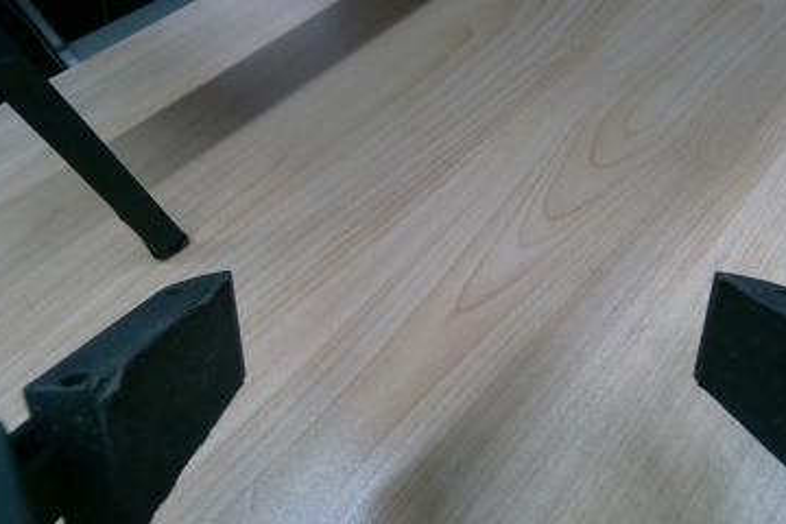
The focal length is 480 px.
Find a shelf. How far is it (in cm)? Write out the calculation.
Pixel: (88, 153)
Edges: (49, 143), (80, 116)
Apparent size = √((80 - 49)² + (143 - 116)²) = 41 px
True size ≈ 2.1 cm
Distance = focal length · true size / apparent size = 480 · 2.1 / 41 = 24.6 cm
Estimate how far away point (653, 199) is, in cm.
24.6
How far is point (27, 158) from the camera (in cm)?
48.3
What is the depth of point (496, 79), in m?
0.361
